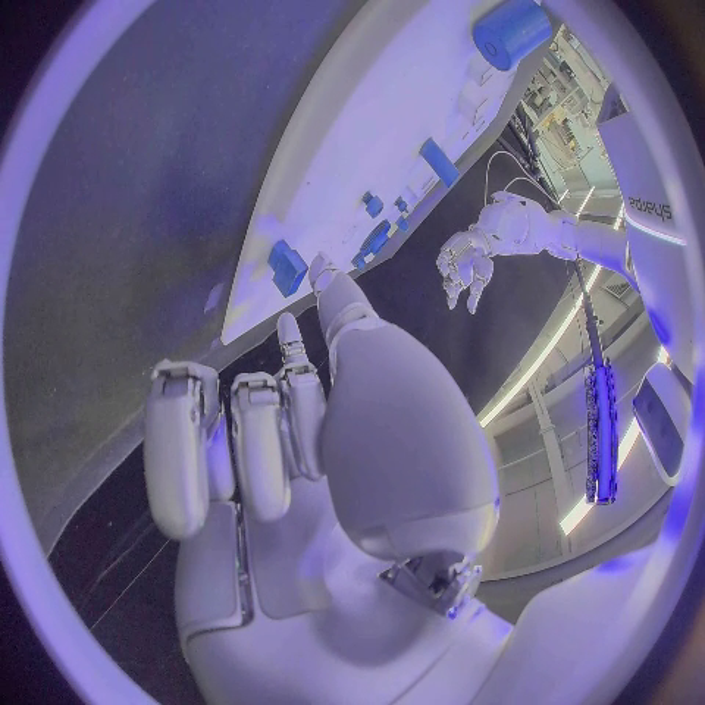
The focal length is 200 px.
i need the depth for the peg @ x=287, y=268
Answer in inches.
4.5
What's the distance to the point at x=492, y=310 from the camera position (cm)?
100.1
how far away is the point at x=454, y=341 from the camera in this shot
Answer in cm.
108.5
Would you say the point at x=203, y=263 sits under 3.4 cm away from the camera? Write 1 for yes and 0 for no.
0
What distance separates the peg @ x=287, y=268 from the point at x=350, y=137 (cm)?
6.9
